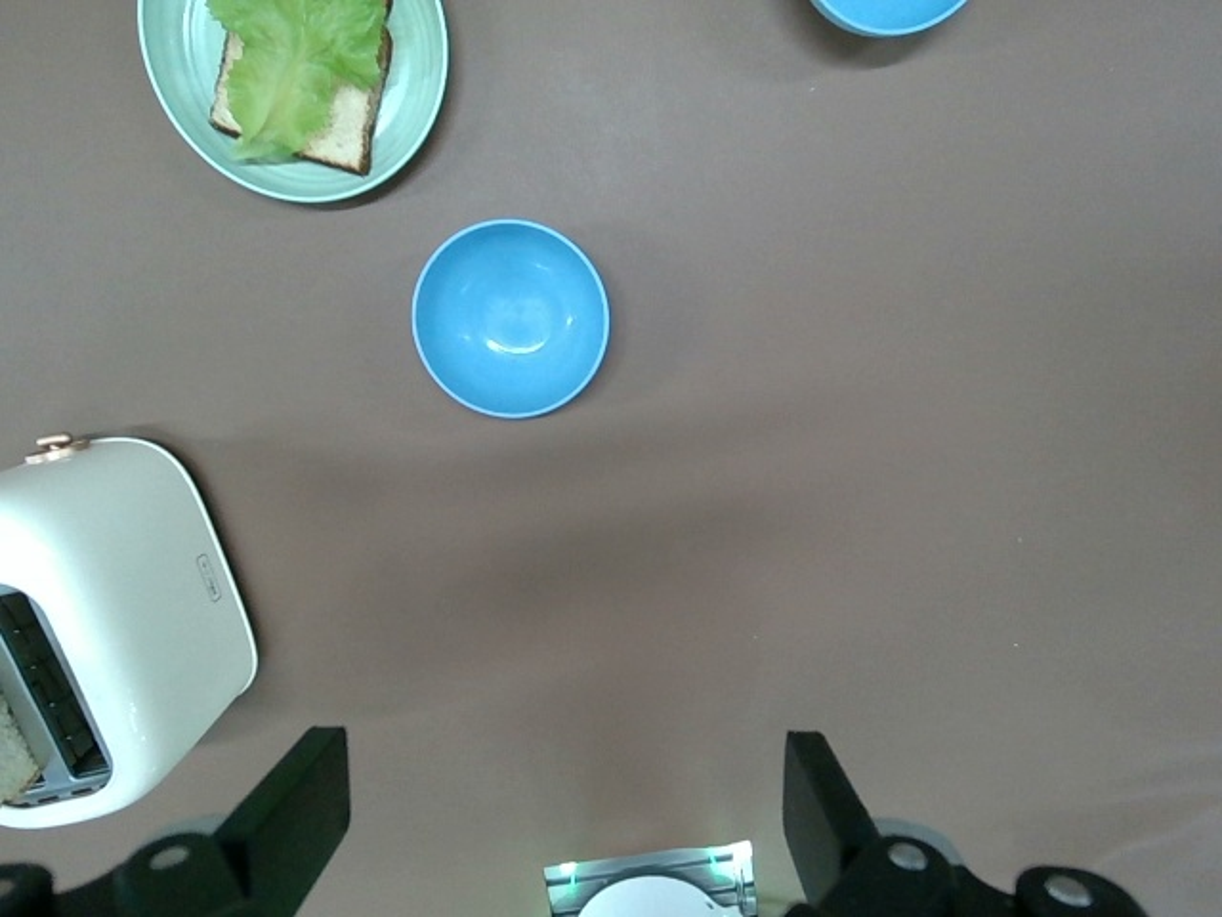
Q: What's the distance to the toaster at column 125, row 629 from the camera position, in centimeters? Roughly is fine. Number only.
A: 47
Q: How about the blue bowl at column 510, row 316, does it exceed 8 centimeters across?
A: yes
Q: Depth estimate for the blue bowl at column 510, row 316, please. [centimeters] Roughly is fine. Number only.
A: 55
Q: What's the distance from my viewpoint to the green plate at column 180, row 33, in centimeters? Roughly is fine. Number only.
A: 49
